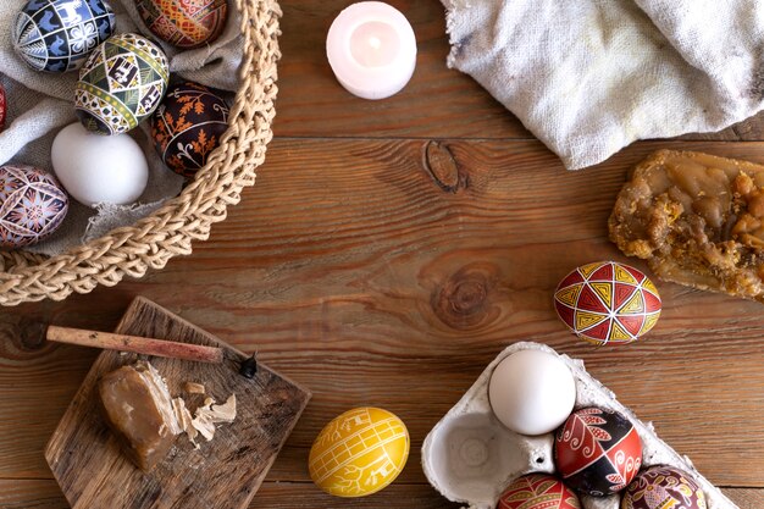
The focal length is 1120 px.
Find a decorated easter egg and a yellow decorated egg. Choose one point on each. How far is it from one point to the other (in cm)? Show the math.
Decorated easter egg: at (608, 303), depth ≈ 60.7 cm
Yellow decorated egg: at (359, 452), depth ≈ 59.3 cm
Gap in the image plane ≈ 15.5 cm
Depth gap = 60.7 − 59.3 = 1.4 cm
Straight-line distance = √(gap in the image plane² + depth gap²) = √(15.5² + 1.4²) = 15.6 cm
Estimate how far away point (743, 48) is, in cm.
63.1
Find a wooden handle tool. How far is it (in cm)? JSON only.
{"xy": [136, 344], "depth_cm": 62.1}
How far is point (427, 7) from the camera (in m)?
0.66
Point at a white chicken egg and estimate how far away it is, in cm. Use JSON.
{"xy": [99, 166], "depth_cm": 59.1}
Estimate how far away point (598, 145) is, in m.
0.64
